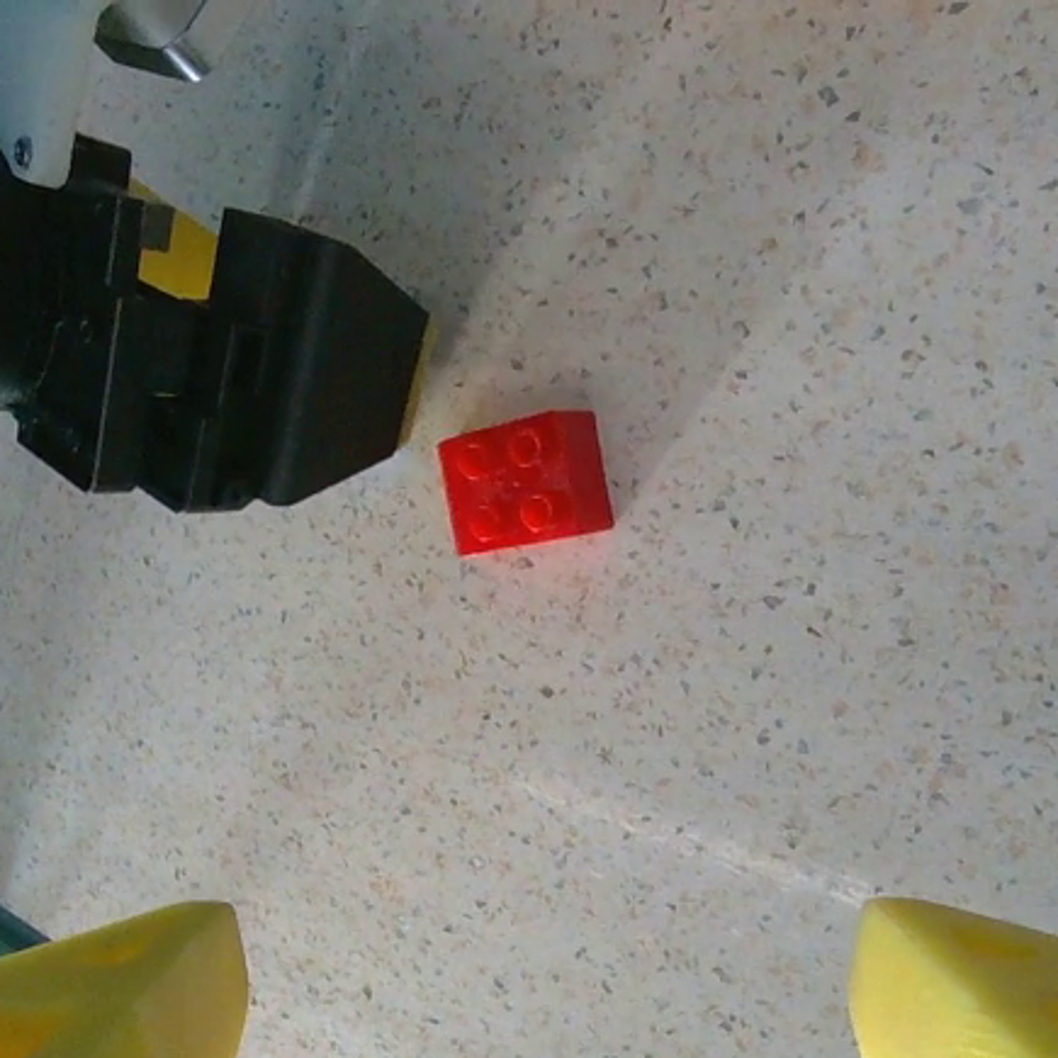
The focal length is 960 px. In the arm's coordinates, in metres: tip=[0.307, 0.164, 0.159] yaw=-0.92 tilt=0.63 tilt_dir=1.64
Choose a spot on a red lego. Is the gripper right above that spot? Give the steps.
Red lego: at (524, 480)
Where the gripper would land: (882, 671)
Error right in the image ~ -0.084 m
Error up in the image ~ 0.044 m
Image right, in the arm's axes = (cos(yaw), sin(yaw)) = (cos(-0.92), sin(-0.92)) = (0.606, -0.796)
Image up, in the arm's axes = (-sin(yaw), cos(yaw)) = (0.796, 0.606)
Move = error right * image right + error up * image up = -0.084 * (0.606, -0.796) + 0.044 * (0.796, 0.606) = (-0.016, 0.094) m
Goal = tip + move = (0.307, 0.164) + (-0.016, 0.094) = (0.291, 0.258) m
Distance to move = sqrt((-0.016)**2 + 0.094**2) = 0.095 m
Lined up (within 0.02 m)? 0.095 >= 0.02, so no
